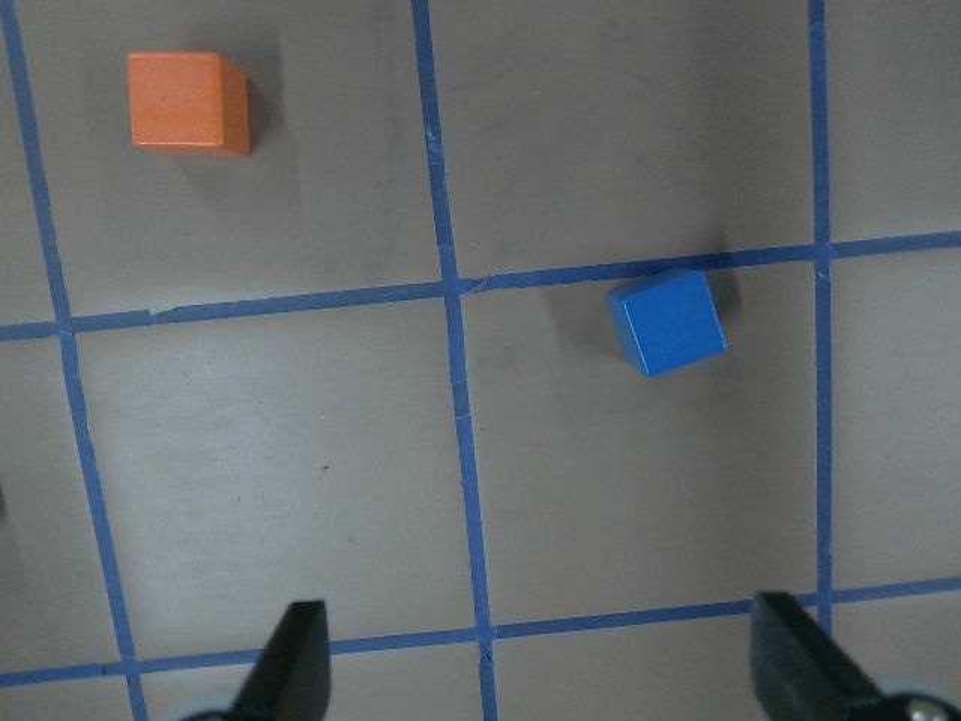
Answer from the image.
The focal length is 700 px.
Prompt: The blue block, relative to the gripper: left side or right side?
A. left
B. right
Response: B

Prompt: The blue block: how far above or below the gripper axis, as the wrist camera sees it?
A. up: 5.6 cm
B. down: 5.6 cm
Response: A

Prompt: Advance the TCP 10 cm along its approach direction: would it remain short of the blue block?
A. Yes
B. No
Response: A

